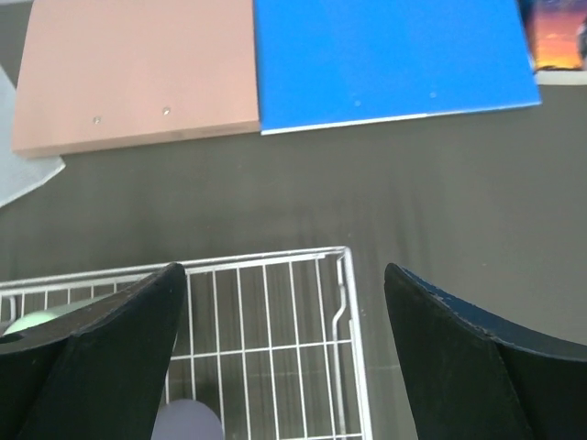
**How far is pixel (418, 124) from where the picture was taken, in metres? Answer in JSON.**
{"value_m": 0.422}

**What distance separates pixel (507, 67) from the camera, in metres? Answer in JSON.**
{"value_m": 0.408}

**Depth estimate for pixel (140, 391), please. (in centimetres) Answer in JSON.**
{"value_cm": 10.5}

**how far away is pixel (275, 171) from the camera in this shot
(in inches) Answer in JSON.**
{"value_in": 16.8}

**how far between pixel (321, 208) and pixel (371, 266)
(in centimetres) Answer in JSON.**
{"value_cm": 8.5}

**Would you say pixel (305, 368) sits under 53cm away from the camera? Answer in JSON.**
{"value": true}

